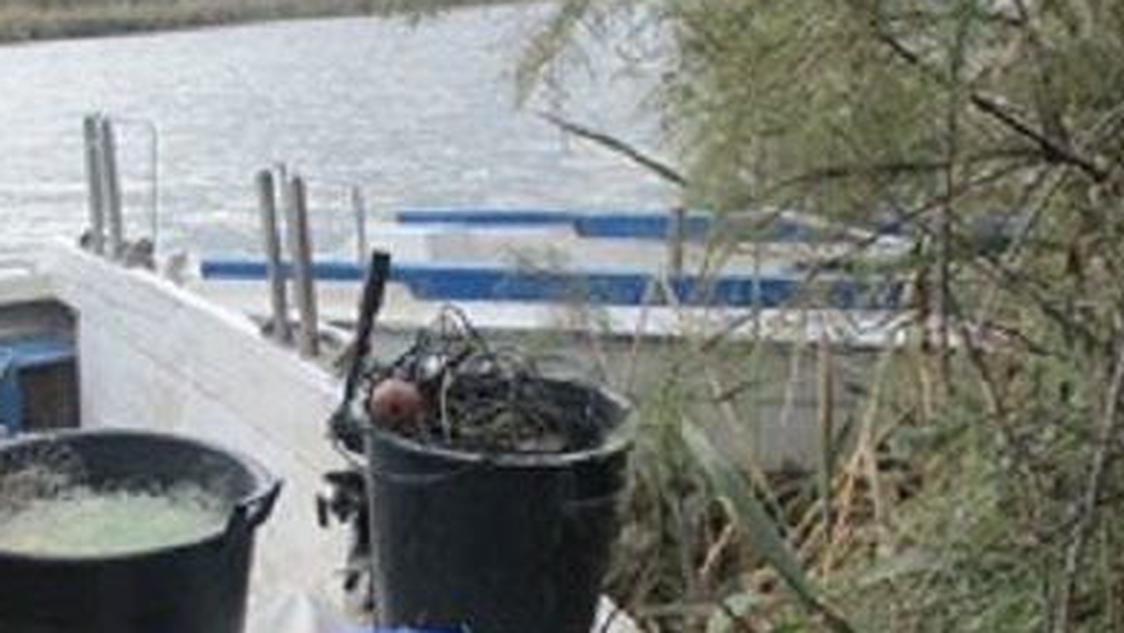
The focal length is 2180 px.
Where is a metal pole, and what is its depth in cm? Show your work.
Location: (301, 261)
Edges: (296, 174), (310, 356)
Span in pixels = √((310 - 296)² + (356 - 174)²) = 183 px
Real span ≈ 35.6 cm
Depth = focal length · real span / span in pixels = 2180 · 35.6 / 183 = 424.1 cm
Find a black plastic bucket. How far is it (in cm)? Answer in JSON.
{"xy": [96, 614], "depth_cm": 276.3}
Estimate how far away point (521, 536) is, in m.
3.072
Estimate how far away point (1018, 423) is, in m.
2.153
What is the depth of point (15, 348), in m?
5.110
